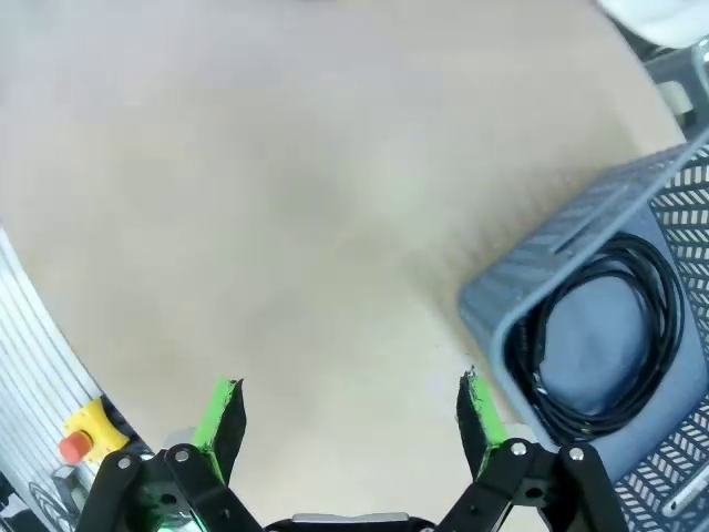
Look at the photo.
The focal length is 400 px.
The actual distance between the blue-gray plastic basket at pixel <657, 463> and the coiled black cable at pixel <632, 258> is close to 8.7 inches.
